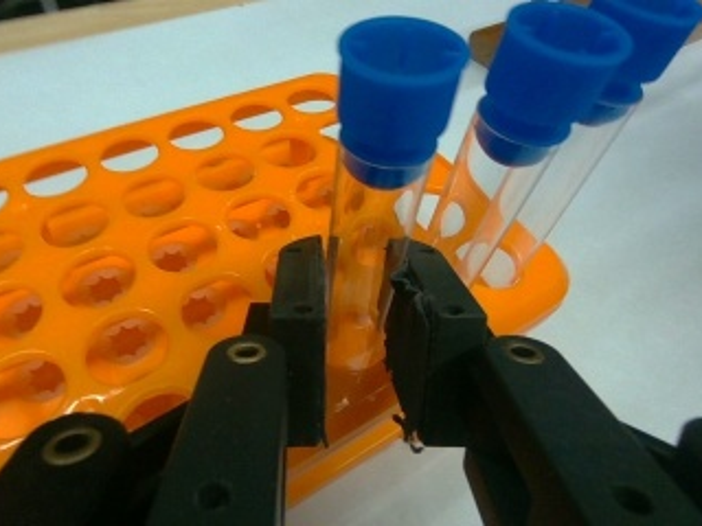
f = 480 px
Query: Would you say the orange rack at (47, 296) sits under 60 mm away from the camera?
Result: No.
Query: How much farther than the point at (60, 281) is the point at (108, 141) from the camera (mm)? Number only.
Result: 35
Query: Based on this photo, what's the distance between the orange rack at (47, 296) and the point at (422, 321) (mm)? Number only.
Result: 90
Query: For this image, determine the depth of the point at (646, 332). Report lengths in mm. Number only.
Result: 182
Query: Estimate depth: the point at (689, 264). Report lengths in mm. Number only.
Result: 207
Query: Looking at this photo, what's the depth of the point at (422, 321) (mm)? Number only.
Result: 75
